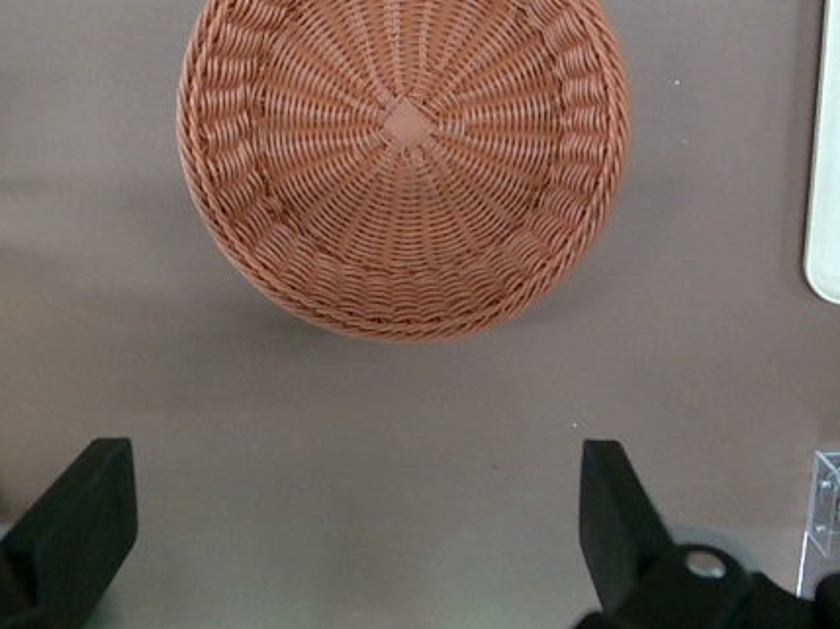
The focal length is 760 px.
Along where the gripper points, the separation between its tips and the basket at (402, 112) is 38.6 centimeters.
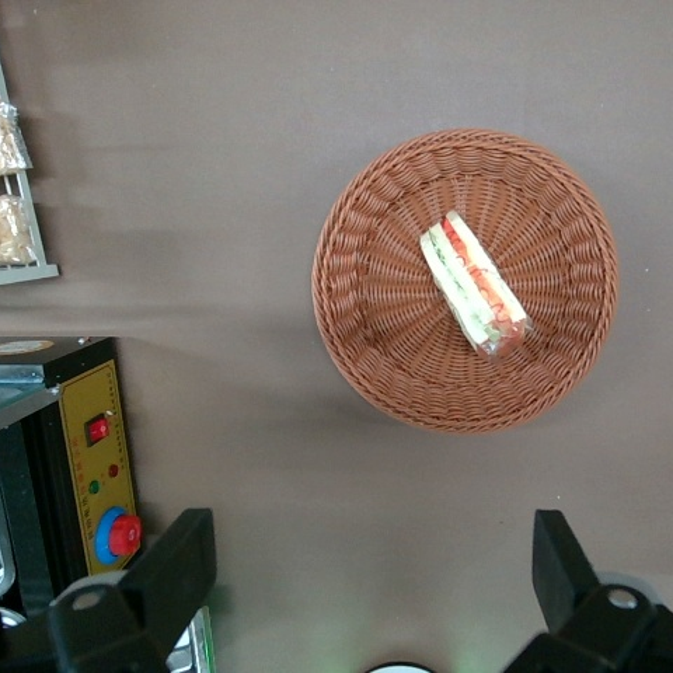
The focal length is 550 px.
Along where the gripper points, the separation between its tips and the basket at (389, 337) is 41.7 centimeters.
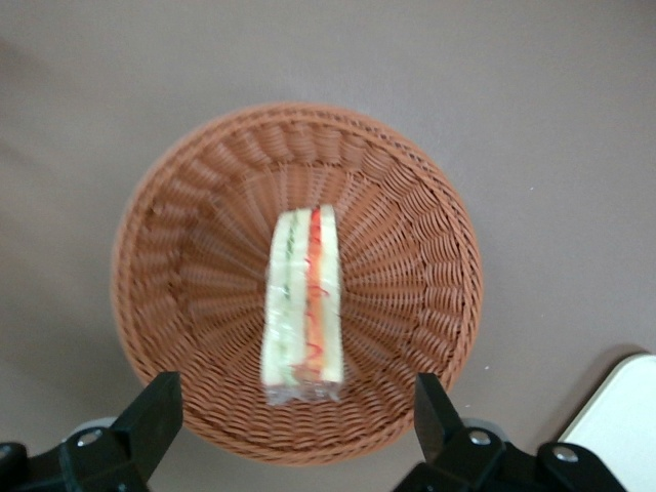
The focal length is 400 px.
Along where the gripper points, the separation between its tips and the sandwich at (301, 303) is 9.8 centimeters.
